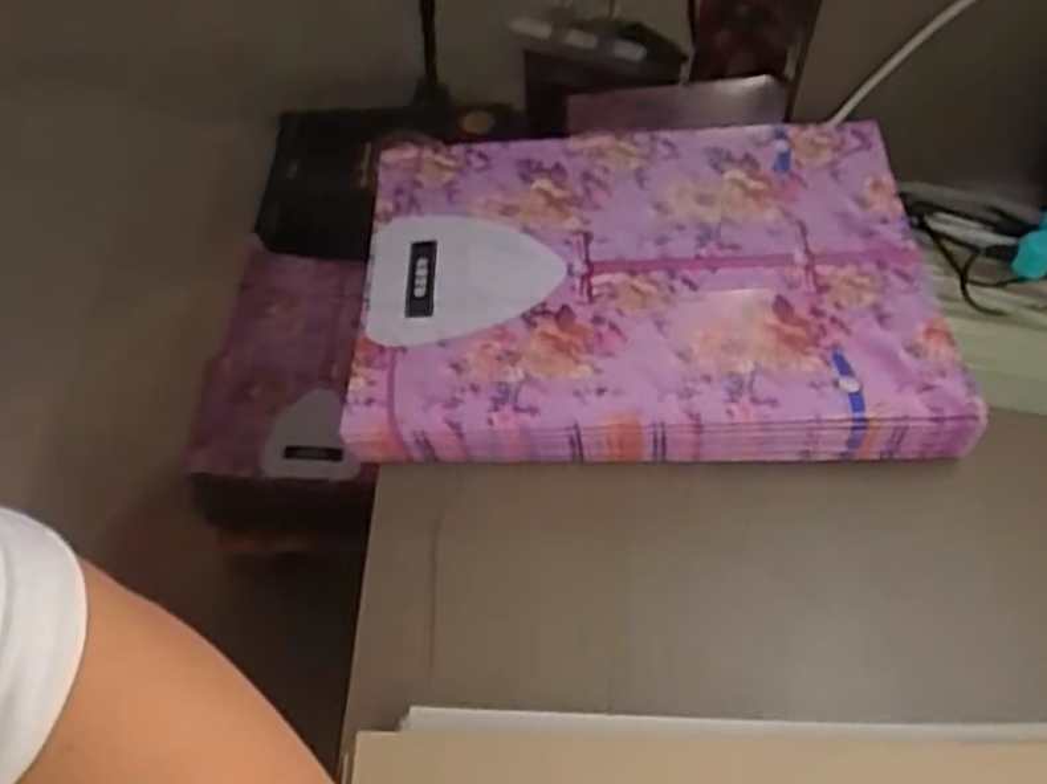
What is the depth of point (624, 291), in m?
0.631
